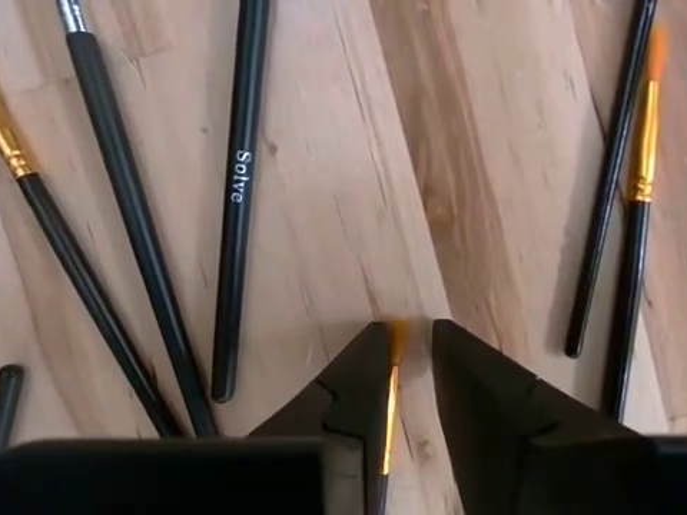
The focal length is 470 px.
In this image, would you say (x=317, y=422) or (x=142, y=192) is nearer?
(x=317, y=422)

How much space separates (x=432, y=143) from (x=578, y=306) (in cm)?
5.1

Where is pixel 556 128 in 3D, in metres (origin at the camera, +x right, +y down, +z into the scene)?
(0.049, -0.030, 0.103)

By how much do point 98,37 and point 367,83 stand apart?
0.206 ft

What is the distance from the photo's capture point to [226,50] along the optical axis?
107 millimetres

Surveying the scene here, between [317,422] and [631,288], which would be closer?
[317,422]

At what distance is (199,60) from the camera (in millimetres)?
108

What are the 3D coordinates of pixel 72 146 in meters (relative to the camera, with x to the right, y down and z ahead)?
(-0.063, -0.026, 0.111)

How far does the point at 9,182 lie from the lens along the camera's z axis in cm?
11.3

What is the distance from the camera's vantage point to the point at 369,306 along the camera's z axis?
0.360 ft

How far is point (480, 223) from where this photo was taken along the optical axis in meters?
0.11

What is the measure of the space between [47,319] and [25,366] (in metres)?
0.01

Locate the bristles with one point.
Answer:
[397, 339]

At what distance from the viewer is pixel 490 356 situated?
8.1cm

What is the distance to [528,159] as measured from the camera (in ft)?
0.34

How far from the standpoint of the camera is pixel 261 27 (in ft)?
0.34

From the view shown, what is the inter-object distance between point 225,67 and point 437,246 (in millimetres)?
64
